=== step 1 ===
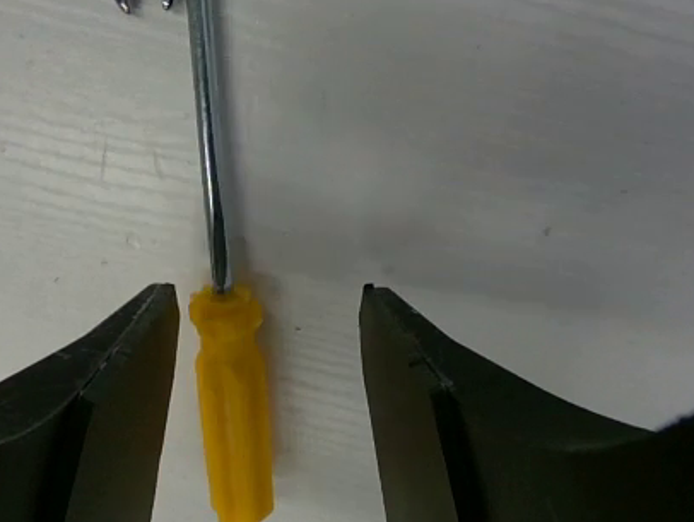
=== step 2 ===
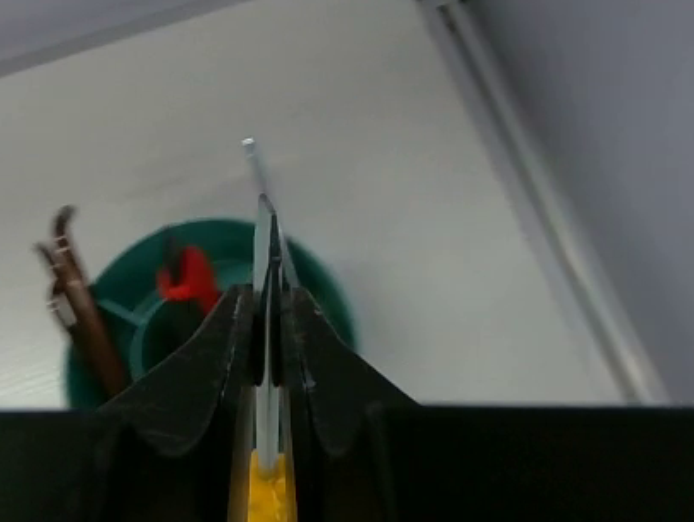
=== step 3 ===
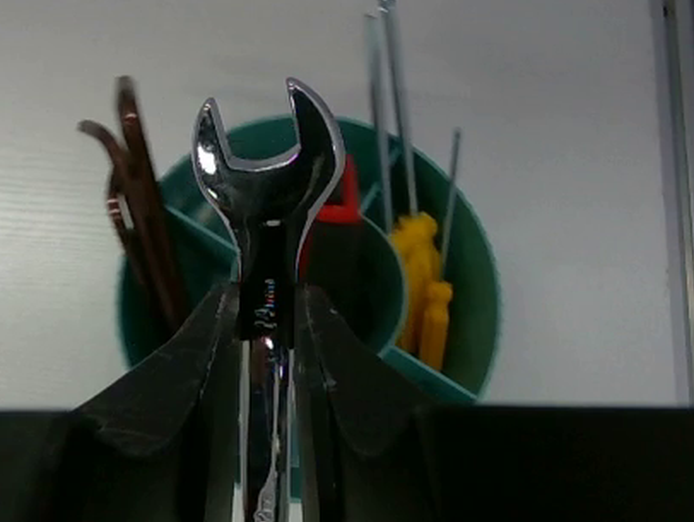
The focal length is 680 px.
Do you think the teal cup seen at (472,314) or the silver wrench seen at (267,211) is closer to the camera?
Closer: the silver wrench
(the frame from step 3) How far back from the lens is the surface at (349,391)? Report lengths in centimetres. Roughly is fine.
9cm from the camera.
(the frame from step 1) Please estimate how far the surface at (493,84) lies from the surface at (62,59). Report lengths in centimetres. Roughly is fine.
That's roughly 9cm.
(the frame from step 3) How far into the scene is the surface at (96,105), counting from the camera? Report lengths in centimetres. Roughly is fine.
The surface at (96,105) sits about 35cm away.
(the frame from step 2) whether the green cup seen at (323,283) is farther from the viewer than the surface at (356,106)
no
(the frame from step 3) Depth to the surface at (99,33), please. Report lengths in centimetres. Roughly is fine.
The surface at (99,33) sits about 35cm away.
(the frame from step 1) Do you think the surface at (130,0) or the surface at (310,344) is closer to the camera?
That's the surface at (130,0).
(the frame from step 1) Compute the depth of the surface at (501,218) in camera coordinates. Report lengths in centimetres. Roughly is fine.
16cm from the camera.
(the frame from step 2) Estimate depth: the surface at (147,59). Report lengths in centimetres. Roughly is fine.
Its depth is about 48cm.
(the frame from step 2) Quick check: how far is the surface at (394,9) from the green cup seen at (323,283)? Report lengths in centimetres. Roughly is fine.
Just about 25cm.
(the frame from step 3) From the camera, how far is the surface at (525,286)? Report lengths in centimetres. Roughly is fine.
It's about 37cm away.
